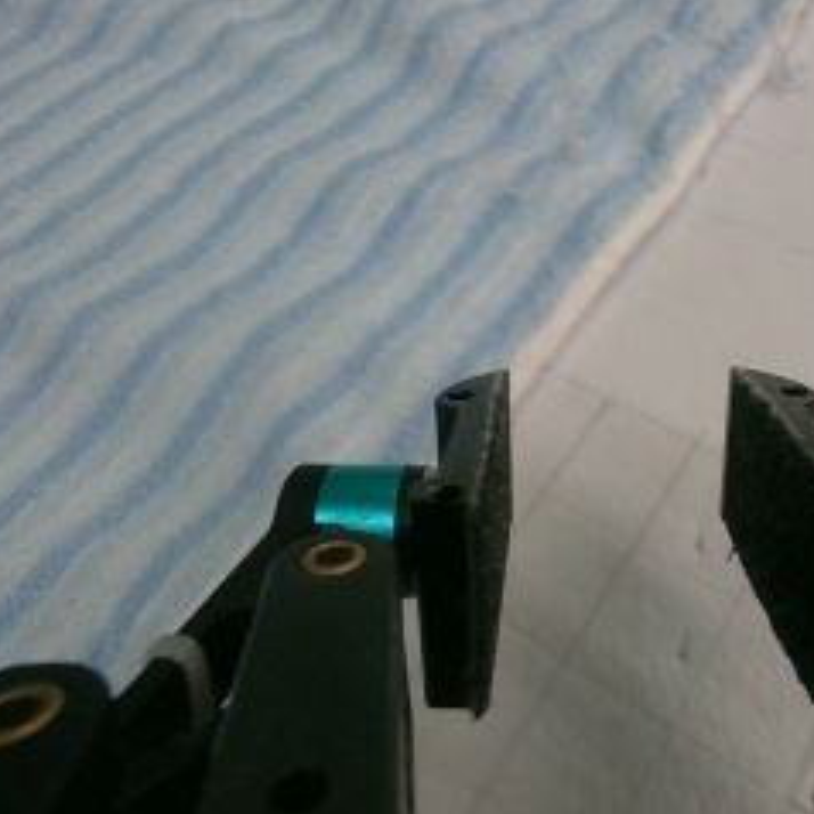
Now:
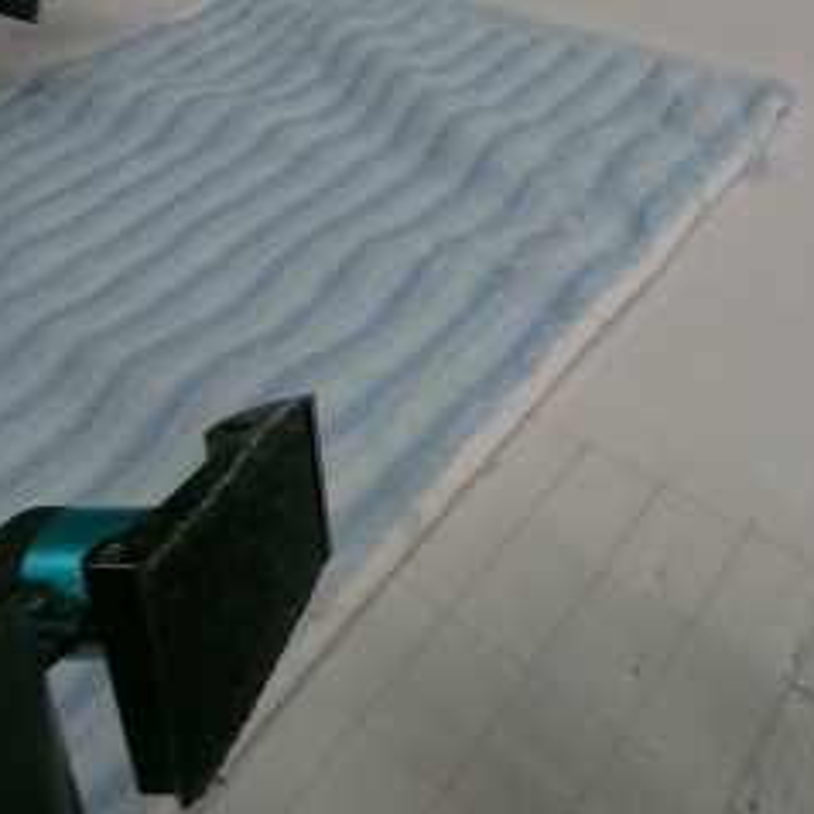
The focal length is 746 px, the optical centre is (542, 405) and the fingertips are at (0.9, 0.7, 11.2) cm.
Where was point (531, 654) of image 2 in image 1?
[564, 640]
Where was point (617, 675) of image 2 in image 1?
[661, 659]
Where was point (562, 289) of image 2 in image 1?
[574, 221]
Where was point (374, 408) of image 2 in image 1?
[371, 364]
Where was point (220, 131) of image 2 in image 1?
[160, 34]
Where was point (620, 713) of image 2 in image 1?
[667, 701]
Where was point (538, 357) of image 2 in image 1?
[552, 301]
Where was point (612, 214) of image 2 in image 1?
[624, 134]
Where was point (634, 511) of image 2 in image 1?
[667, 473]
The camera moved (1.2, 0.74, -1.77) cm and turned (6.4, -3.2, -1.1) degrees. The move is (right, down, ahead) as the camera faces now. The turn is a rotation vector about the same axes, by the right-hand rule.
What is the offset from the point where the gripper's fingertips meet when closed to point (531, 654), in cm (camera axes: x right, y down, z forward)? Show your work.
In image 1: (564, 640)
Lens distortion: small
With the camera's turn undone = (564, 640) rotated by (-6.4, 3.2, 1.1) degrees = (602, 737)
Shift in y = 737 - 654 = 83 px
Pixels from centre = 737 - 405 = 332 px
Depth = (focal length × move down - pixels from centre × move ahead) / shift = (746 × 0.74 - 332 × (-1.77)) / 83 = (552.04 - (-587.64)) / 83 = 1139.68 / 83 = 13.7 cm
Right of the camera = (x - centre x) × depth / focal length = (531 - 542) × 13.7 / 746 = -0.2 cm
Down from the camera = (y - centre y) × depth / focal length = (654 - 405) × 13.7 / 746 = 4.6 cm
From the fingertips = (right, down, depth) - fingertips = (-0.2, 4.6, 13.7) - (0.9, 0.7, 11.2) = (-1.1, 3.9, 2.5) cm
Would closing now pinch that exact spot? no
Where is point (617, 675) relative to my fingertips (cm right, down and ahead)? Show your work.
In image 1: (661, 659)
Lens distortion: small
With the camera's turn undone = (661, 659) rotated by (-6.4, 3.2, 1.1) degrees = (705, 762)
Shift in x = 705 - 617 = 88 px
Pixels from centre = 705 - 542 = 163 px
Depth = (focal length × move right - pixels from centre × move ahead) / shift = (746 × 1.2 - 163 × (-1.77)) / 88 = (895.2 - (-288.51)) / 88 = 1183.71 / 88 = 13.5 cm
Right of the camera = (x - centre x) × depth / focal length = (617 - 542) × 13.5 / 746 = 1.4 cm
Down from the camera = (y - centre y) × depth / focal length = (675 - 405) × 13.5 / 746 = 4.9 cm
From the fingertips = (right, down, depth) - fingertips = (1.4, 4.9, 13.5) - (0.9, 0.7, 11.2) = (0.5, 4.2, 2.3) cm
Would closing now pinch that exact spot? no
